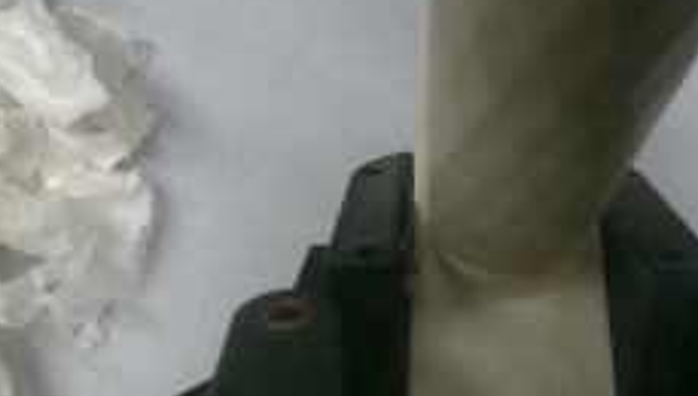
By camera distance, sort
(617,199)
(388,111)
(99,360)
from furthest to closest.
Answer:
1. (388,111)
2. (99,360)
3. (617,199)

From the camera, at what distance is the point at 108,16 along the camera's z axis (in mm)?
234

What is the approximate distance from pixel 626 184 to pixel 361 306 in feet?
0.141

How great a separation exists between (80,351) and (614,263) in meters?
0.146

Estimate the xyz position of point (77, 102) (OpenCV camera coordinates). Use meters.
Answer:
(-0.069, -0.025, 0.180)

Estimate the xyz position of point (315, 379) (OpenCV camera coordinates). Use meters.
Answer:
(-0.003, 0.017, 0.064)

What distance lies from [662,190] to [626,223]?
0.384 feet

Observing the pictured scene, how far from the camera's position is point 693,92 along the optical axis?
19.8 cm

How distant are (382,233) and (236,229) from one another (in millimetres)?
114

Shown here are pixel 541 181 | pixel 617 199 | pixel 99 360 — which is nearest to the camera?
pixel 541 181

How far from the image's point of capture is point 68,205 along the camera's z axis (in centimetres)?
18.6

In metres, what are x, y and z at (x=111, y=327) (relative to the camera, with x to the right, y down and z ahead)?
(-0.062, 0.034, 0.184)

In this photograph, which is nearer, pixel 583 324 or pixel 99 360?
pixel 583 324

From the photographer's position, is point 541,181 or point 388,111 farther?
point 388,111

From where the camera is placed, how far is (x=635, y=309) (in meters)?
0.076

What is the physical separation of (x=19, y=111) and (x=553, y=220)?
0.161 m

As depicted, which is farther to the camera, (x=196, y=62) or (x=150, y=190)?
(x=196, y=62)

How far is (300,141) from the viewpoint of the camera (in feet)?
0.668

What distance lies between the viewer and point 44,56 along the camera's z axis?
183mm

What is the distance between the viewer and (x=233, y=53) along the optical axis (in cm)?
22.2

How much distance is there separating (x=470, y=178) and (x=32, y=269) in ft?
0.499

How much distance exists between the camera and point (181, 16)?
0.757 feet

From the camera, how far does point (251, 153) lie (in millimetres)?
204
